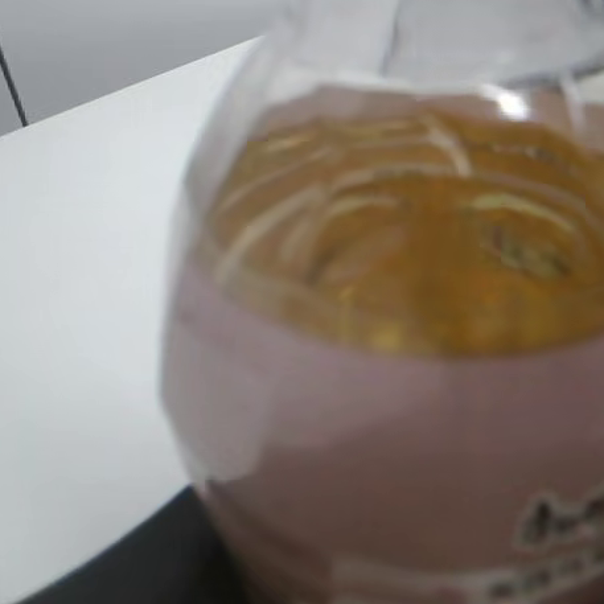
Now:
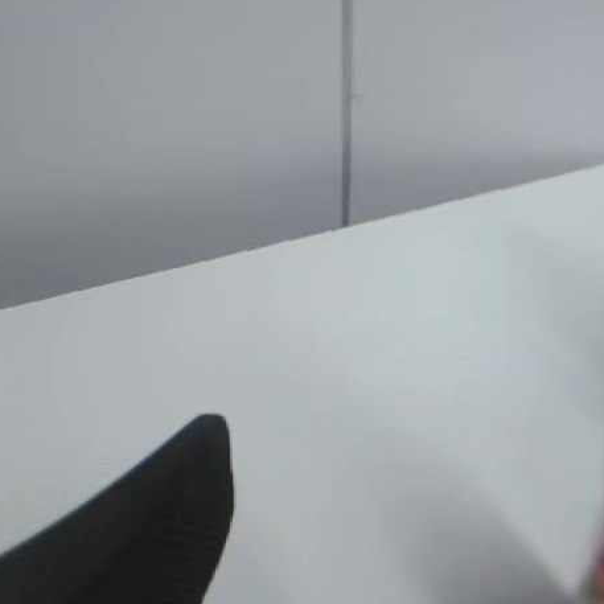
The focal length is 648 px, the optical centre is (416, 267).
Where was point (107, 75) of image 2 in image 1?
out of view
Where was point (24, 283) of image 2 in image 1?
out of view
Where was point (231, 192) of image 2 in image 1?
out of view
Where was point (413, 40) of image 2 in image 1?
out of view
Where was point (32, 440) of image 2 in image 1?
out of view
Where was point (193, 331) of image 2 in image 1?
out of view
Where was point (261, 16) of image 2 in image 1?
out of view
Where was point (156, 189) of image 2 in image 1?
out of view
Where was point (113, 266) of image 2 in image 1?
out of view
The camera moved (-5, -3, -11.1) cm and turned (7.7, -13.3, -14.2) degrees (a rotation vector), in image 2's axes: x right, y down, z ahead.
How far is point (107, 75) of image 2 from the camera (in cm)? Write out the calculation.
Match in image 1: out of view, so can't triangulate
Estimated depth: about 46.5 cm
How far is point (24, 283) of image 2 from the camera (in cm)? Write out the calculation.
Match in image 1: out of view, so can't triangulate
Estimated depth: about 49.5 cm
